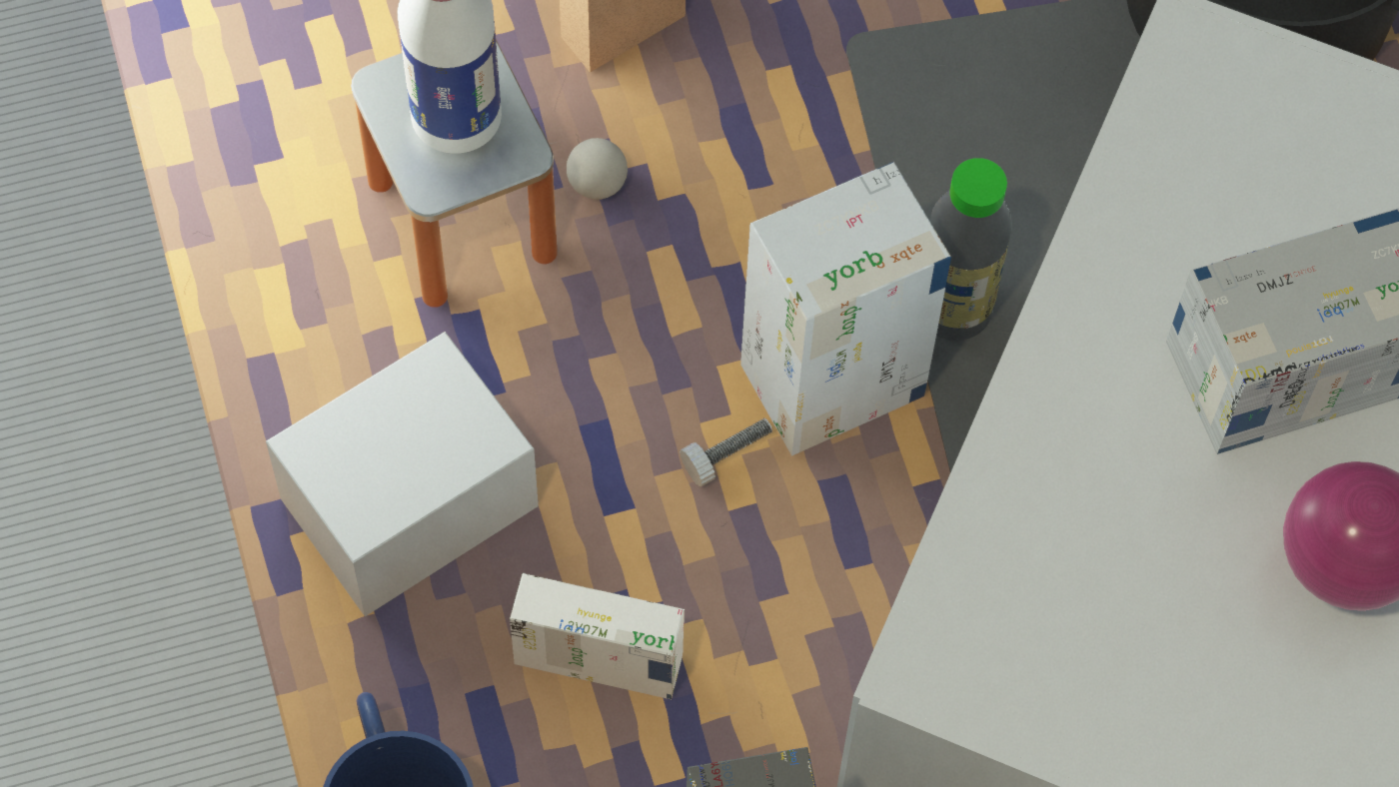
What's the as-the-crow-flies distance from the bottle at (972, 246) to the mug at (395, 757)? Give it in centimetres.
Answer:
42 cm
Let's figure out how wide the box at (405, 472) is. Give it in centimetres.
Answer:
13 cm
